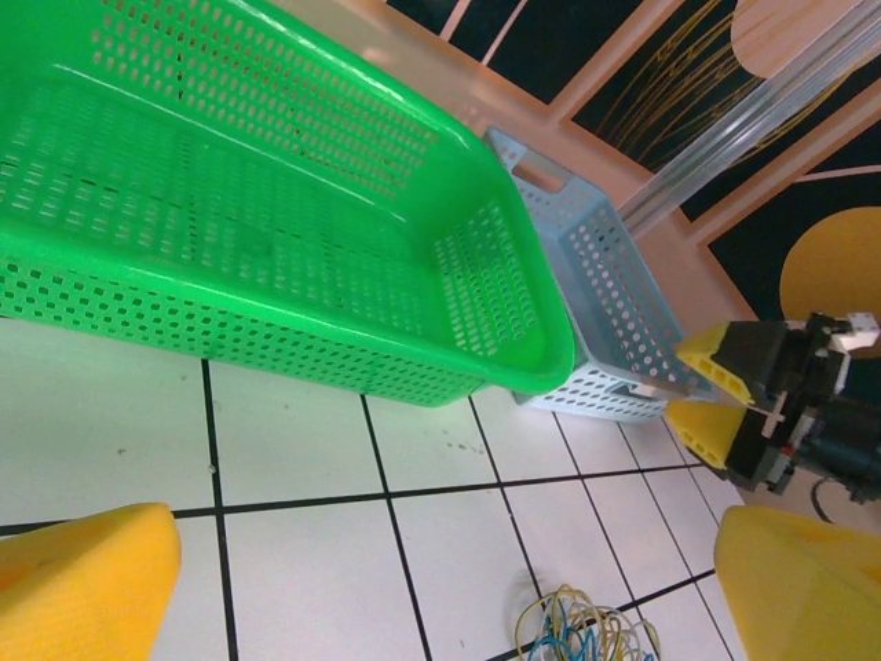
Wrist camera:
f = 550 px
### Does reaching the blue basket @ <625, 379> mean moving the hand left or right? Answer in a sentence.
The side of the gripper that the blue basket @ <625, 379> is on is the right.

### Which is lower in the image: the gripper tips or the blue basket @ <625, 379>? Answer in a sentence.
In the image, the gripper tips appear lower than the blue basket @ <625, 379>.

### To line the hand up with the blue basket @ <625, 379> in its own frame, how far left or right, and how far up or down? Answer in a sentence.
It's 14.0 cm right and 14.4 cm down in the gripper's frame.

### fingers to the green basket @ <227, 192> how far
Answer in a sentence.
The straight-line distance between the gripper tips and the green basket @ <227, 192> is 34.4 cm.

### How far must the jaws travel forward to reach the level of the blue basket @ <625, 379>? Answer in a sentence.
Along the tool axis, the blue basket @ <625, 379> sits beyond the tool tip by 28.9 cm.

